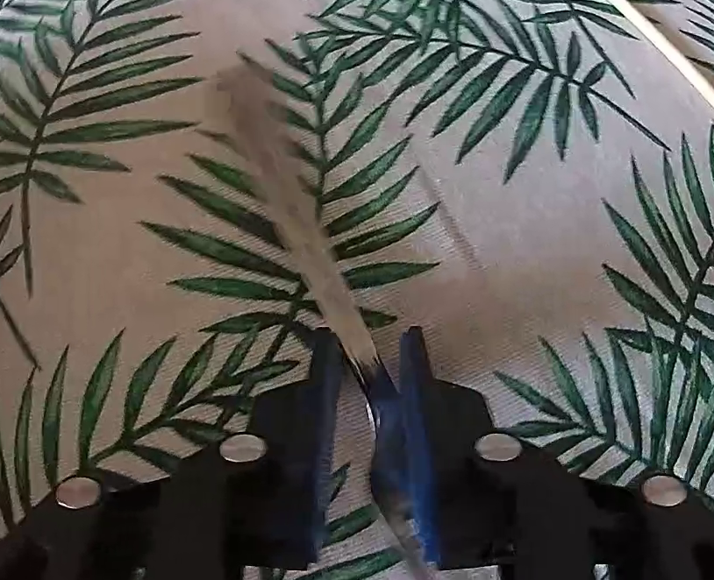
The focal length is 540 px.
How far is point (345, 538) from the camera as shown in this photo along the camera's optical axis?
12.0 cm

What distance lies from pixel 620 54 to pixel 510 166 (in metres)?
0.073

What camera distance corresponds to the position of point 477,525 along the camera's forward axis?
74 mm

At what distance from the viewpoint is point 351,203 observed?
14.8cm

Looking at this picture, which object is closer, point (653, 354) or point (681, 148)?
point (653, 354)

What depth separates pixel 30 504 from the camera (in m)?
0.120

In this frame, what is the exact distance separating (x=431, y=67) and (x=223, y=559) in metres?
0.153

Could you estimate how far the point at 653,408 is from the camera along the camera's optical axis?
12.8 cm

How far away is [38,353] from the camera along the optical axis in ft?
0.438

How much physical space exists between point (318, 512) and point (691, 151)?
161 mm

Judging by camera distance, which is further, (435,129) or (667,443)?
(435,129)

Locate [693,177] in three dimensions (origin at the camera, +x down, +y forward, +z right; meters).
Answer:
(-0.034, 0.150, 0.111)

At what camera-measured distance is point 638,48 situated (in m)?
0.168

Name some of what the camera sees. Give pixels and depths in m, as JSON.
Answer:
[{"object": "metal fork", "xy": [323, 275], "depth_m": 0.141}]

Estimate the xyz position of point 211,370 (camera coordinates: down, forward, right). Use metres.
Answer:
(0.021, 0.133, -0.037)

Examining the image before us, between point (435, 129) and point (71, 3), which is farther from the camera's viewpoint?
point (71, 3)

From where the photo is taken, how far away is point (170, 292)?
0.140 m

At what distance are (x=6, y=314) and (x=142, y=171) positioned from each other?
0.062 m
